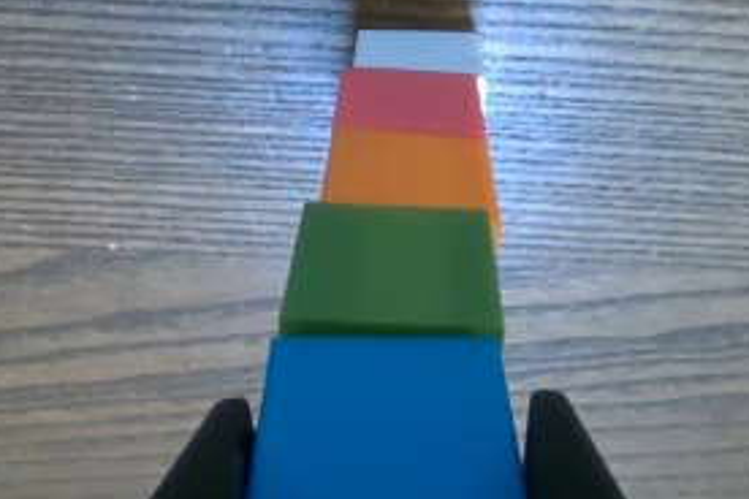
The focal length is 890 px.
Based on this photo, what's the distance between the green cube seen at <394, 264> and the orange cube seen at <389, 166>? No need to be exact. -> roughly 33 mm
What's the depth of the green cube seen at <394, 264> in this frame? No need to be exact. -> roughly 106 mm
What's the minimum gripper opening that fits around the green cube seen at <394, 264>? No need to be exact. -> roughly 24 mm
